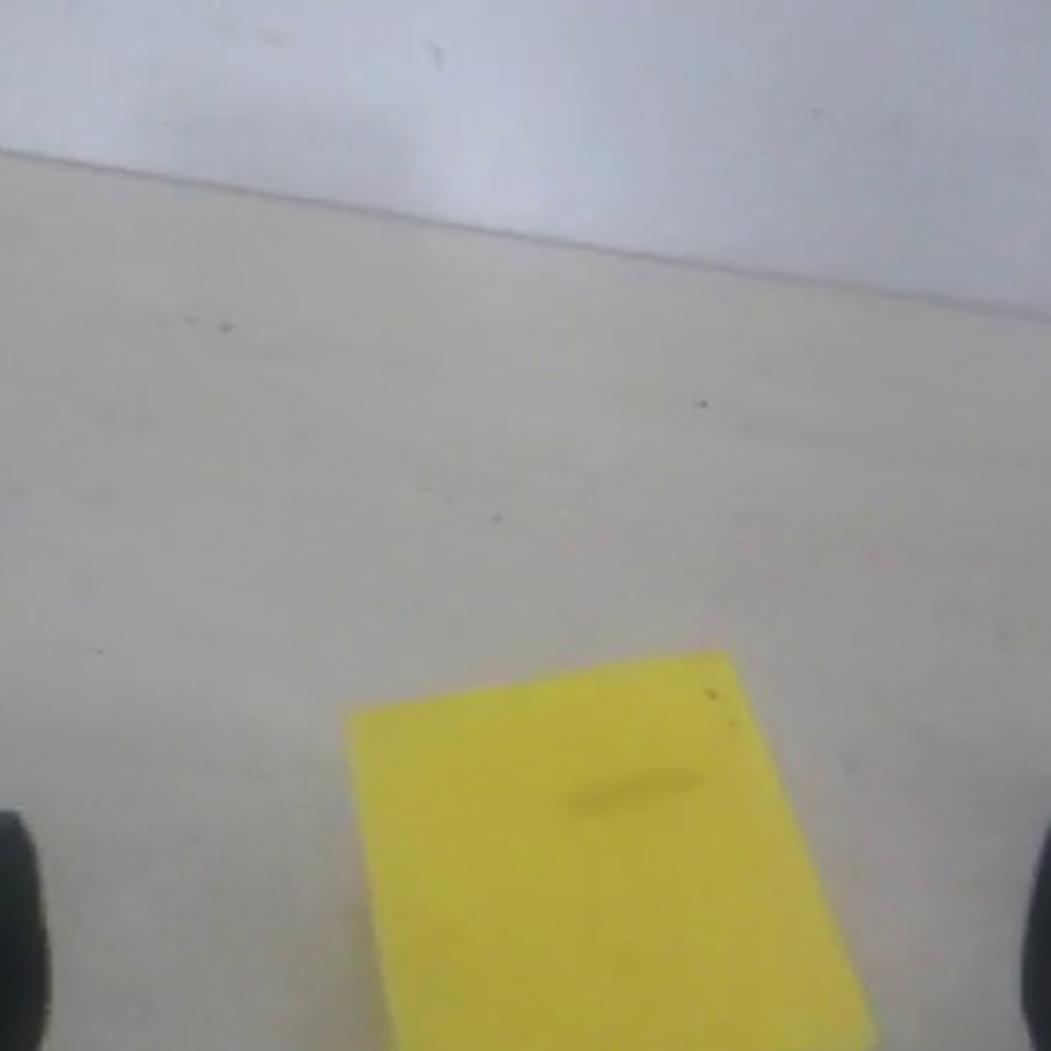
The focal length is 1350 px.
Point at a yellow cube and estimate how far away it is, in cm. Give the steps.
Pixel: (629, 1016)
Edges: (385, 981), (828, 902)
Size in the image = sqrt((828 - 385)^2 + (981 - 902)^2) = 450 px
Real size ≈ 6.2 cm
Depth = focal length * real size / size in the image = 1350 * 6.2 / 450 = 18.6 cm
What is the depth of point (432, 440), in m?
0.316
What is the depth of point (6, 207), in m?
0.359
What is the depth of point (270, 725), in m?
0.264
